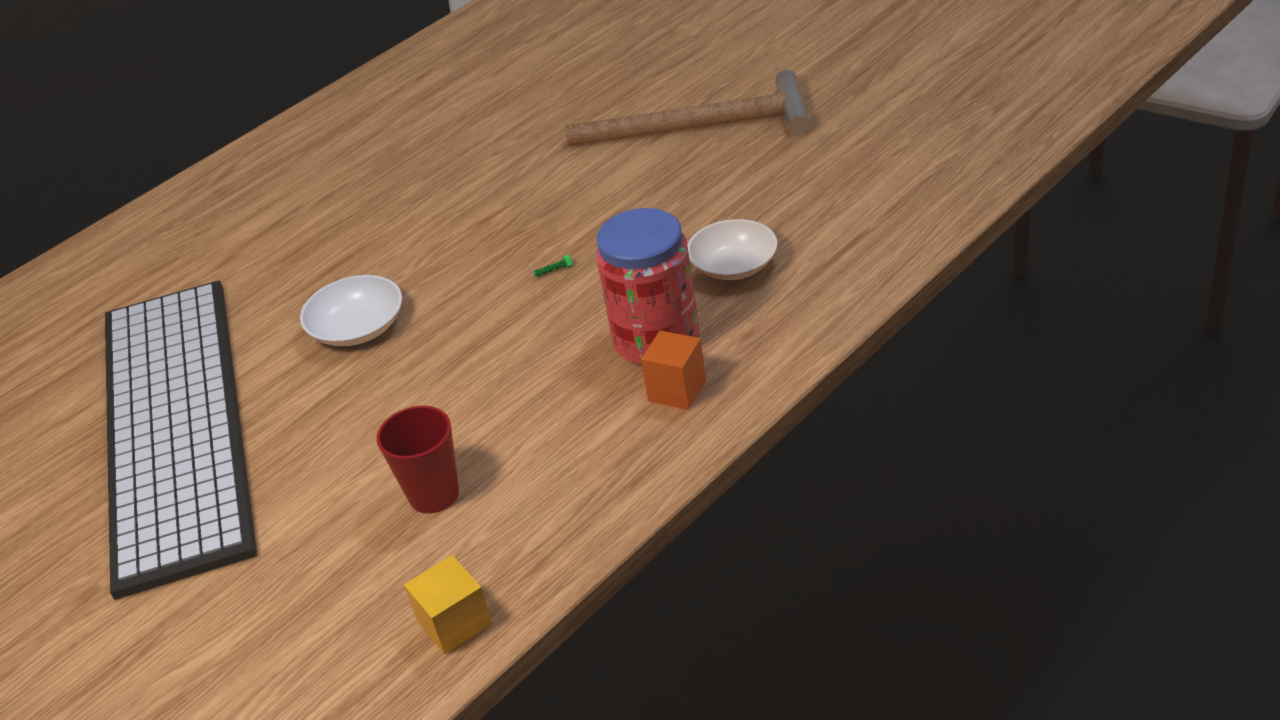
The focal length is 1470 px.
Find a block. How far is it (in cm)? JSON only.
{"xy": [674, 369], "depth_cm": 137.0}
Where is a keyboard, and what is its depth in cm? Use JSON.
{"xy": [173, 442], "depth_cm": 143.9}
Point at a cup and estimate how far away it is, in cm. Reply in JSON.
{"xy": [427, 469], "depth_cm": 129.6}
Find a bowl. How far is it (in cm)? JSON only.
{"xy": [732, 248], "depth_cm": 157.5}
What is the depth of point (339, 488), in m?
1.382
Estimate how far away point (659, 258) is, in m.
1.372
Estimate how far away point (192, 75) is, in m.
4.012
